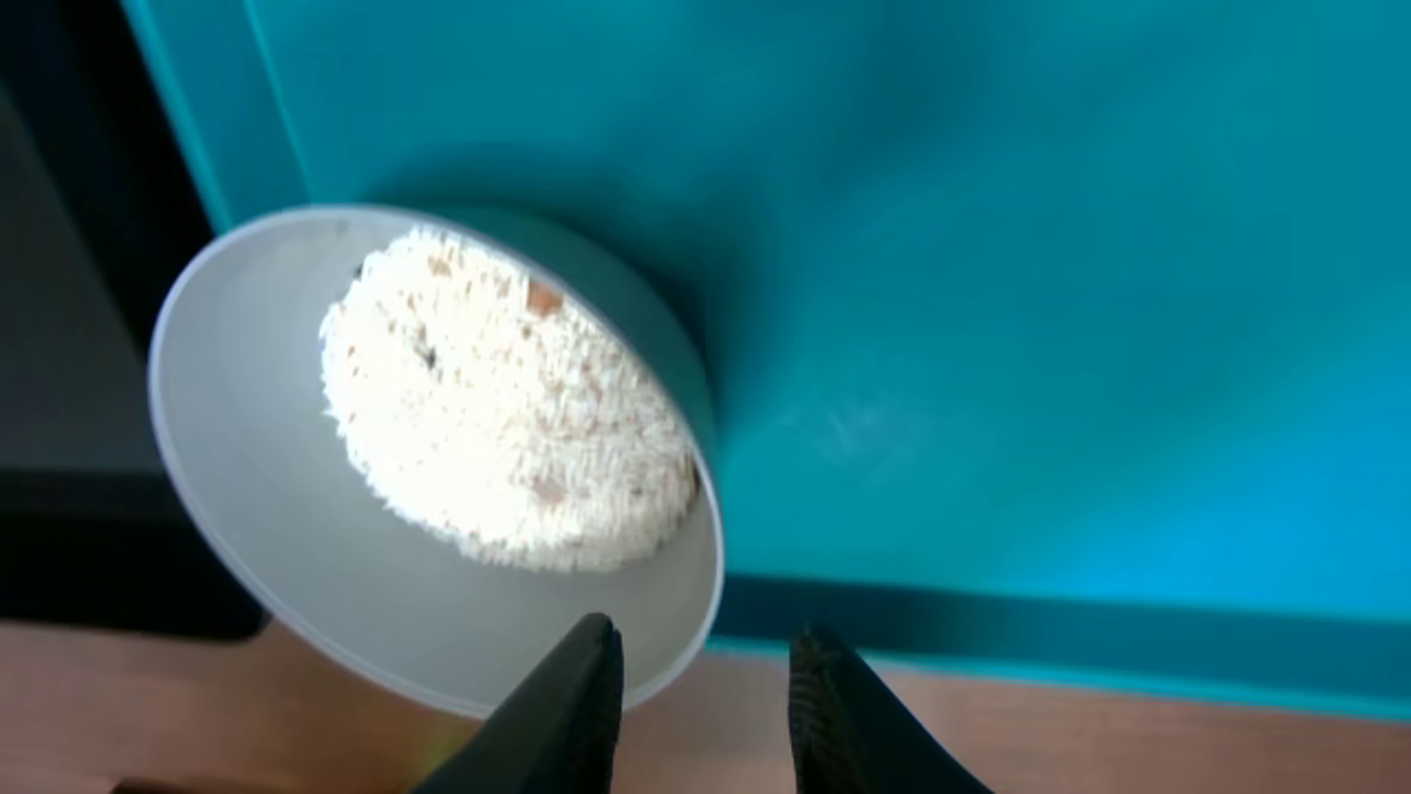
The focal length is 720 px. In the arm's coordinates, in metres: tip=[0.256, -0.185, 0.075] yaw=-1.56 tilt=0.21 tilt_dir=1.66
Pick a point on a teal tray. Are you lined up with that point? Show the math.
Teal tray: pixel (993, 265)
Where the gripper would land: (778, 391)
Gap right in the image ≈ 0.041 m
Gap up in the image ≈ 0.033 m
Image right, in the arm's axes = (cos(yaw), sin(yaw)) = (cos(-1.56), sin(-1.56)) = (0.011, -1.000)
Image up, in the arm's axes = (-sin(yaw), cos(yaw)) = (1.000, 0.011)
Move = gap right · image right + gap up · image up = 0.041 · (0.011, -1.000) + 0.033 · (1.000, 0.011) = (0.033, -0.041) m
Goal = tip + move = (0.256, -0.185) + (0.033, -0.041) = (0.289, -0.226) m
Distance to move = √(0.033² + (-0.041)²) = 0.053 m
Lined up (within 0.02 m)? 0.053 ≥ 0.02, so no
